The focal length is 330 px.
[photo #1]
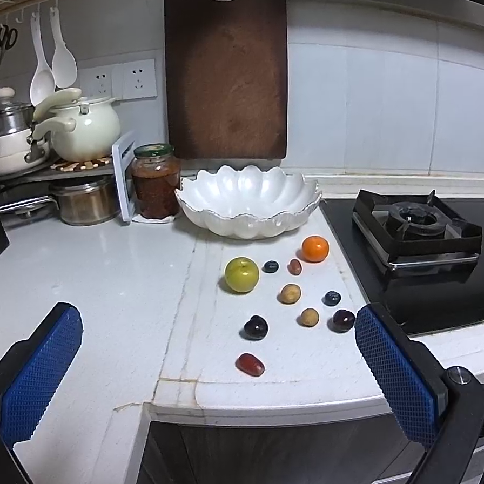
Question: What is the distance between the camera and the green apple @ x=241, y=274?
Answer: 43.8 centimetres

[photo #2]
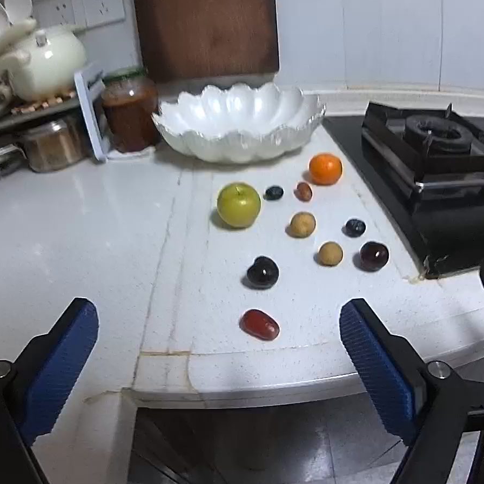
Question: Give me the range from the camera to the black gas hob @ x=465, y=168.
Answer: 35.9 centimetres

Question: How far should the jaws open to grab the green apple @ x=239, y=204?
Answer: 4.8 centimetres

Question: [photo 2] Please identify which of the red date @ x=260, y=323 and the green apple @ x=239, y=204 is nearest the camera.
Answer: the red date

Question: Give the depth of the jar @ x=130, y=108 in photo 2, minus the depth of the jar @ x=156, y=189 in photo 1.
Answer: -12.9 centimetres

